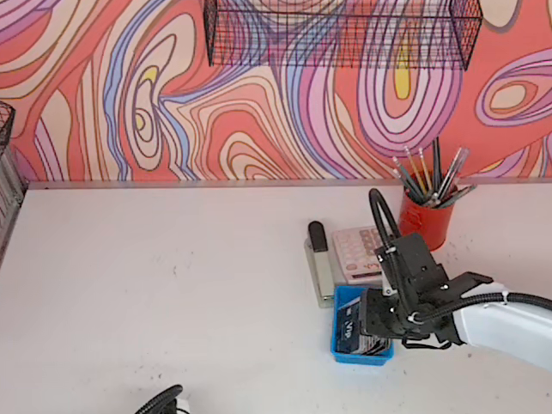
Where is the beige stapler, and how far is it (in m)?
(318, 234), 1.093 m
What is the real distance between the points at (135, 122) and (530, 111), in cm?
73.6
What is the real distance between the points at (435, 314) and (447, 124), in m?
0.58
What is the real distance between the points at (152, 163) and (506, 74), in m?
0.69
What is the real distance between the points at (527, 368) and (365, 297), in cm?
30.8
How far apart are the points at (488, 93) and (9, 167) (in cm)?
91.3
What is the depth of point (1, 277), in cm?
111.1
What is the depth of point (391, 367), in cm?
97.9
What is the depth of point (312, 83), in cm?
112.3
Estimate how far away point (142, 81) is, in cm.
111.0
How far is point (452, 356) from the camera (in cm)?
100.1
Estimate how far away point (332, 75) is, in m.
1.12
